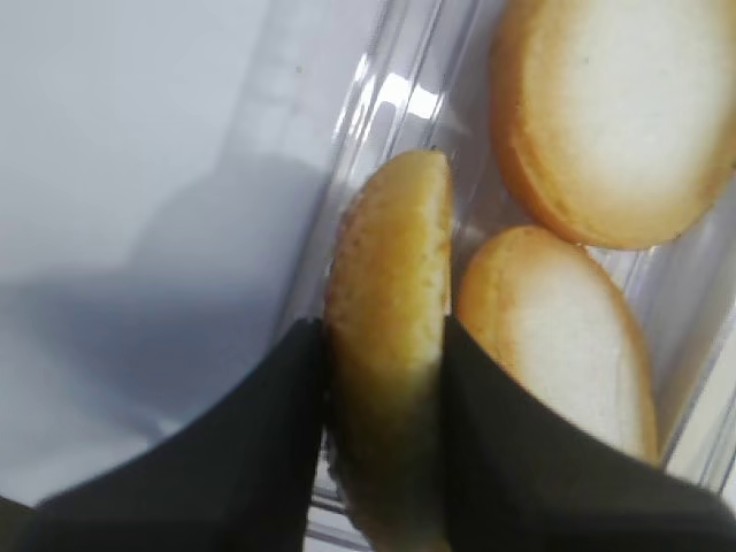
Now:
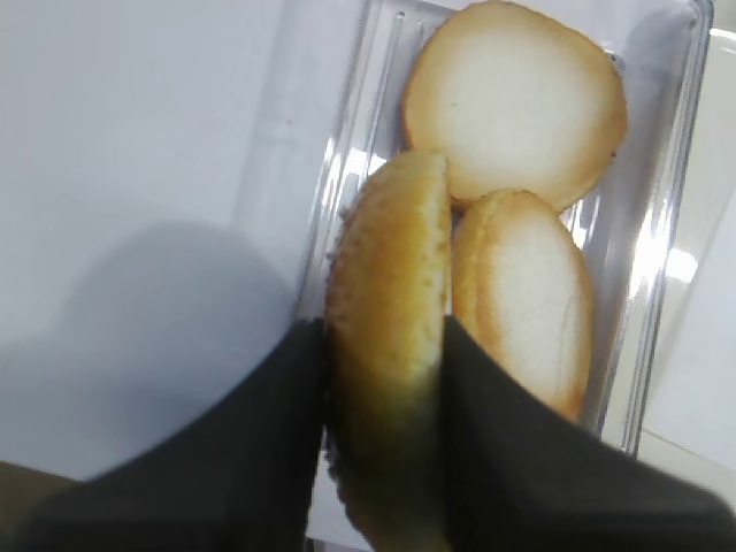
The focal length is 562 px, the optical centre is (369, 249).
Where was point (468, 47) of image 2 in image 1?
out of view
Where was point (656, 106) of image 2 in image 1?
out of view
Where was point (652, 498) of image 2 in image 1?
on the gripper
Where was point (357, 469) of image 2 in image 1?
on the gripper
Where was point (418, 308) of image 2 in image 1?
moved
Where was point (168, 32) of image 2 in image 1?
out of view
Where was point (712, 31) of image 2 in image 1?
out of view
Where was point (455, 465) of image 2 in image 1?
on the gripper
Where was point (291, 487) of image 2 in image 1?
on the gripper
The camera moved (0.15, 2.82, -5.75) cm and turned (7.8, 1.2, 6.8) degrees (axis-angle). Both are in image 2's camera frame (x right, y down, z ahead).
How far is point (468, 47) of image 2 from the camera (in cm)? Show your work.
Same point in image 1: out of view, so can't triangulate
Depth by eye ~ 24.3 cm
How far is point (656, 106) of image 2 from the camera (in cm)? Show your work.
Same point in image 1: out of view, so can't triangulate
Depth by eye ~ 26.5 cm
